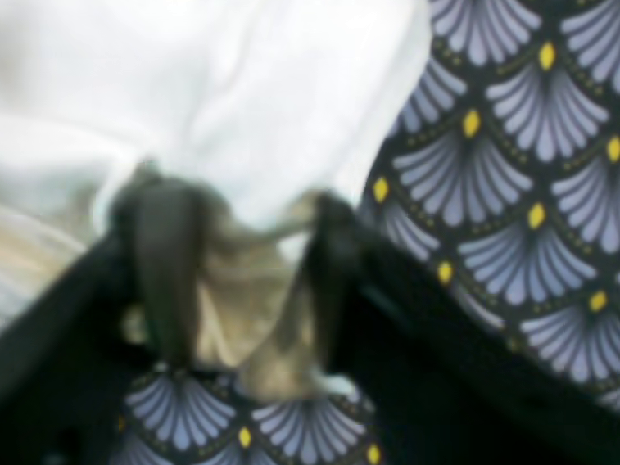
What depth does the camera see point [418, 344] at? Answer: 6.9 cm
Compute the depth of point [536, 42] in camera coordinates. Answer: 12.1 cm
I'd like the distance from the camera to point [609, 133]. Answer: 12.5 cm
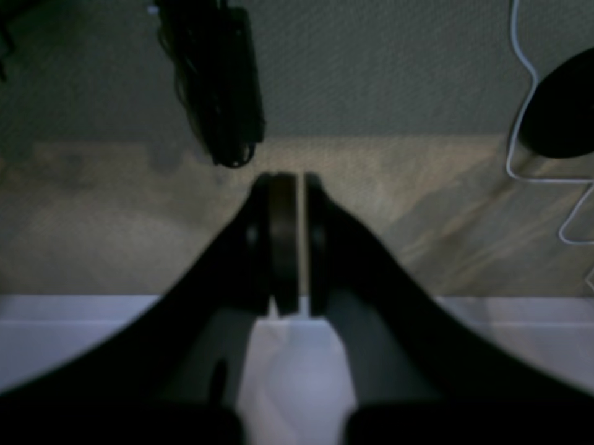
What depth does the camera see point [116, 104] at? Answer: 50.6 cm
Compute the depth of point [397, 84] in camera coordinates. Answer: 50.2 cm
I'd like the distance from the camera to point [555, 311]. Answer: 91.3 cm
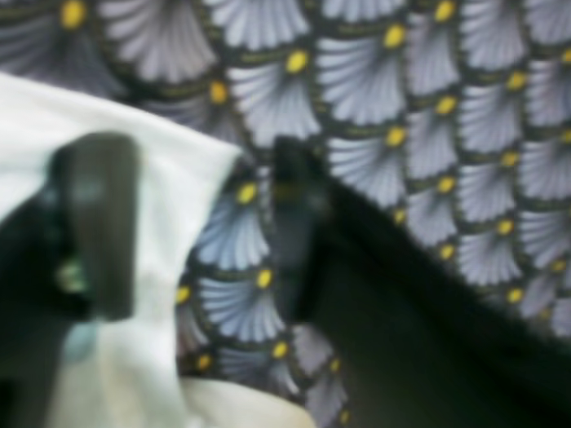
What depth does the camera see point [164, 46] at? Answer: 10.7 cm
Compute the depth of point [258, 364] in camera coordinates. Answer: 15.9 cm
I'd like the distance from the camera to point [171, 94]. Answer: 11.2 cm
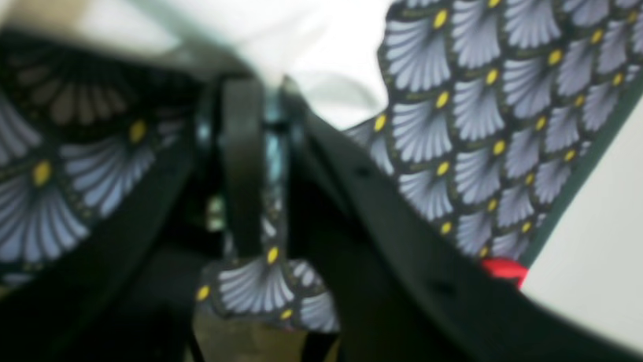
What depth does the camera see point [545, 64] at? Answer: 17.8 cm
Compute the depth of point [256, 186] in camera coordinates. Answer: 9.4 cm
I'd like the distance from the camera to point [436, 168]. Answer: 17.3 cm
